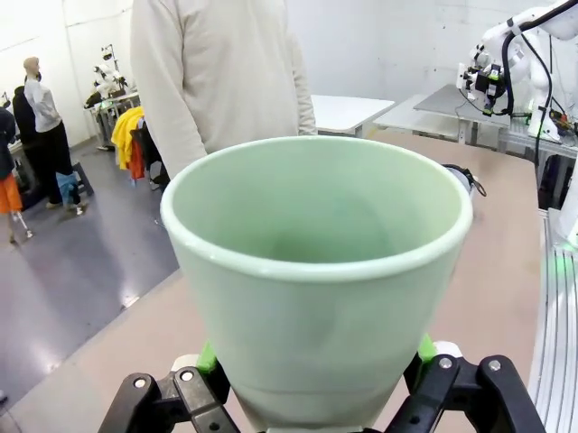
In terms of depth, which comes first from the camera: the spot at pixel (x=100, y=108) or the table seen at (x=506, y=271)? Tell me briefly.
Going with the table seen at (x=506, y=271).

In terms of depth, which comes first from the camera: the spot at pixel (x=365, y=78) or the spot at pixel (x=339, y=374)? Tell me briefly.
Going with the spot at pixel (x=339, y=374).

In terms of depth, which comes first from the camera: the spot at pixel (x=223, y=161) or the spot at pixel (x=78, y=195)? Tell me briefly.
Going with the spot at pixel (x=223, y=161).

In terms of depth, which comes first from the camera: the spot at pixel (x=373, y=363) or the spot at pixel (x=147, y=202)? Tell me briefly.
Going with the spot at pixel (x=373, y=363).

Estimate the true distance between the spot at pixel (x=78, y=195) and the table seen at (x=506, y=271). No need to be exact. Tell me briefly.
Close to 3.7 m.

Could you tell me how far apart the spot at pixel (x=223, y=161) and the spot at pixel (x=100, y=108) really are? No need to be exact. Tell me briefly.
~5.3 m

Between the spot at pixel (x=365, y=78) and the spot at pixel (x=339, y=374), what's the distance? No need to be exact. Tell me briefly.
roughly 3.9 m

